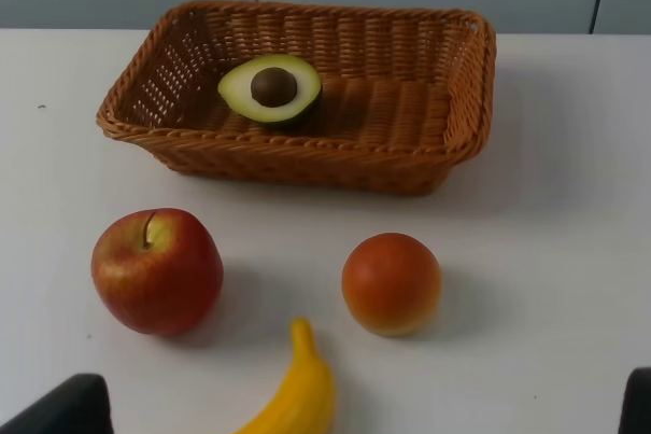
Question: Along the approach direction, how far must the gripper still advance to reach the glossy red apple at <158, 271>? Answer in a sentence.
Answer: The gripper's remaining advance to be level with the glossy red apple at <158, 271> is 25.6 centimeters.

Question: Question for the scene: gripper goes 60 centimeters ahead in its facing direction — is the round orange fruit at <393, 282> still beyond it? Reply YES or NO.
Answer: NO

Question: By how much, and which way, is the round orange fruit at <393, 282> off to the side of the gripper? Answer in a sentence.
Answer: To be in line with the round orange fruit at <393, 282>, the fingertips should slide 3.4 centimeters to the right.

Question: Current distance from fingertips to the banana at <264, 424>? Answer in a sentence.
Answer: Right now, the banana at <264, 424> is 25.7 centimeters from the gripper tips.

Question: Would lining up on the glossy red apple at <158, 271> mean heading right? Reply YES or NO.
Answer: NO

